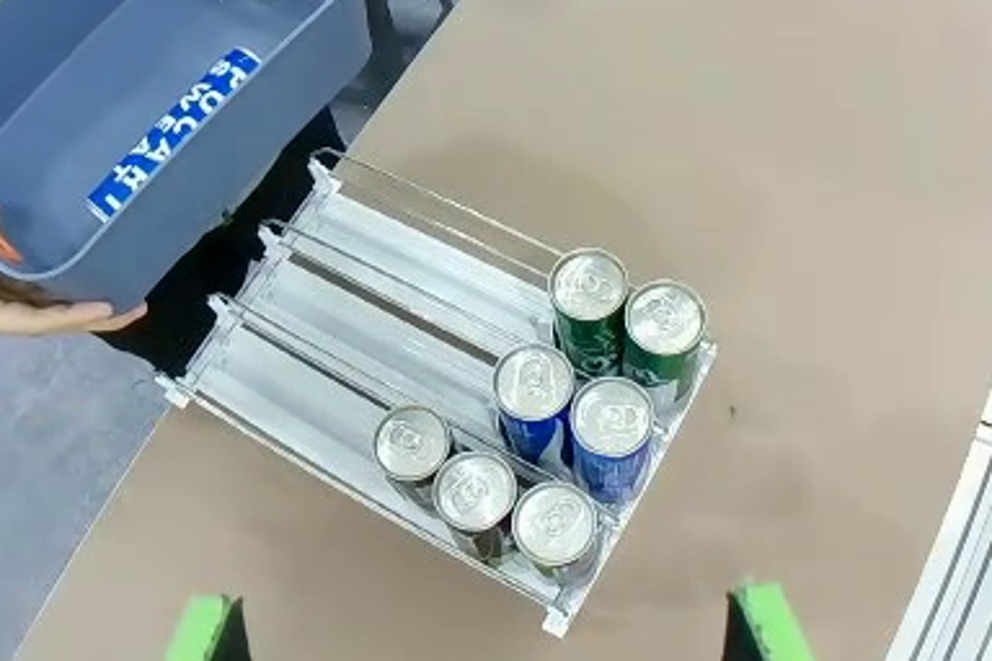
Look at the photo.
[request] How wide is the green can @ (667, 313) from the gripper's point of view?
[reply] Approx. 4.4 centimetres
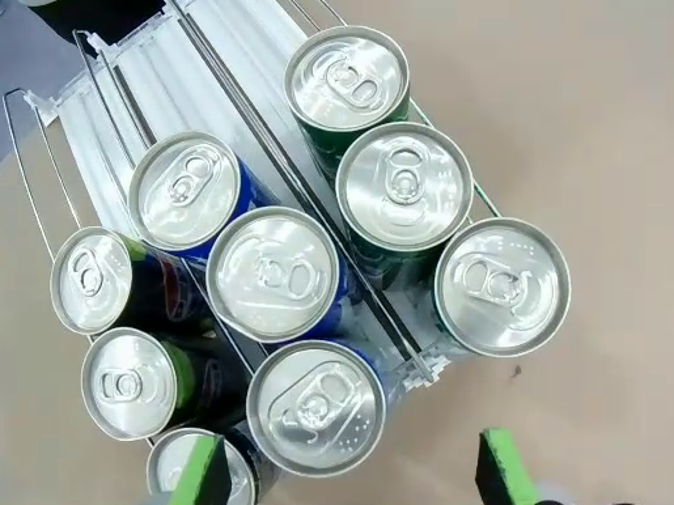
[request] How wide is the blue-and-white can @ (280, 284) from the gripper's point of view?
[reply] Approx. 5.4 centimetres
